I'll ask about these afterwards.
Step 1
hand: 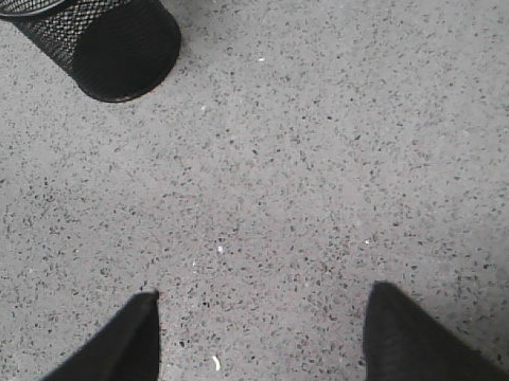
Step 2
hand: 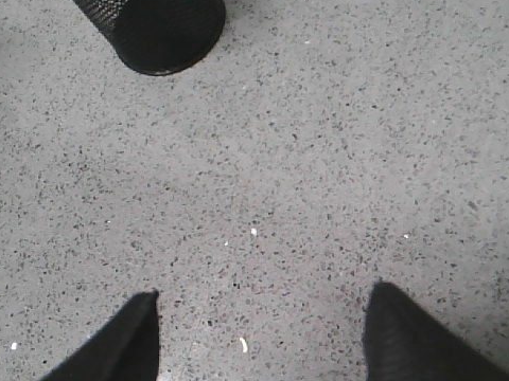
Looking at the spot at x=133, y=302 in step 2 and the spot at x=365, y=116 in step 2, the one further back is the spot at x=365, y=116 in step 2.
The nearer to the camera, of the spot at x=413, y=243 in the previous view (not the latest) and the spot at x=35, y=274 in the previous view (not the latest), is the spot at x=413, y=243 in the previous view (not the latest).
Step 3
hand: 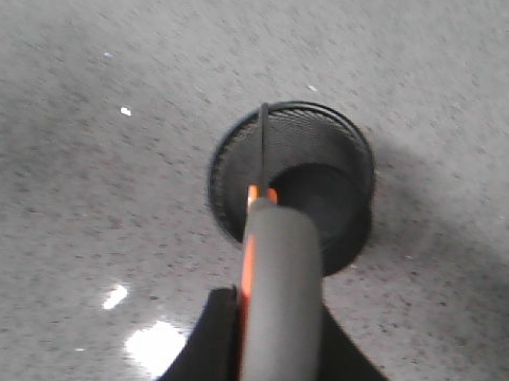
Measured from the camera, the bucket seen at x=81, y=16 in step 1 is 28.6 cm away.
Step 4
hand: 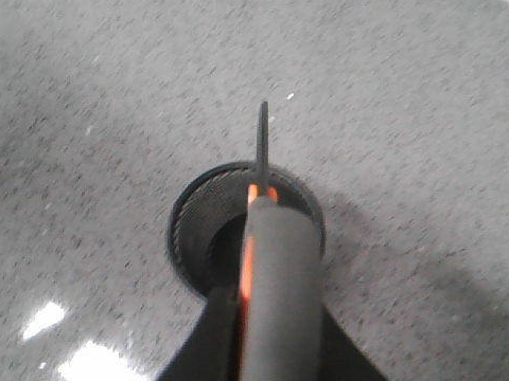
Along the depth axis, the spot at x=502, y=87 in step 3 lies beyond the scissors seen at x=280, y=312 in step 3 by 28.8 cm.
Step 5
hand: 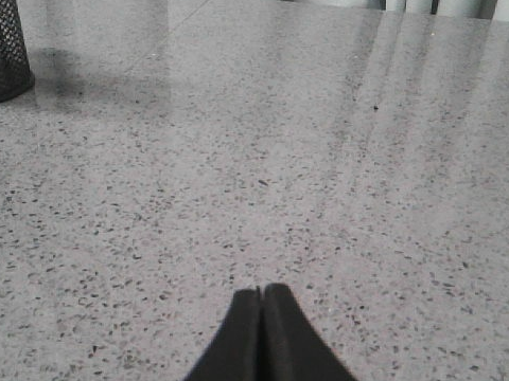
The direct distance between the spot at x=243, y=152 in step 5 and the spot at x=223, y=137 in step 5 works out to 2.0 cm.
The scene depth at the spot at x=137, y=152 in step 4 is 42.1 cm.
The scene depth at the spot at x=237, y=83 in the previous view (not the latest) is 43.3 cm.
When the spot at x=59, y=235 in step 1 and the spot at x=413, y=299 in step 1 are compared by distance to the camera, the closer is the spot at x=413, y=299 in step 1.
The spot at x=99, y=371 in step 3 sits 36.4 cm from the camera.
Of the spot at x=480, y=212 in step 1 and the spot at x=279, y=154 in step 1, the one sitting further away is the spot at x=279, y=154 in step 1.
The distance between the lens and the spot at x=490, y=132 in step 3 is 35.3 cm.
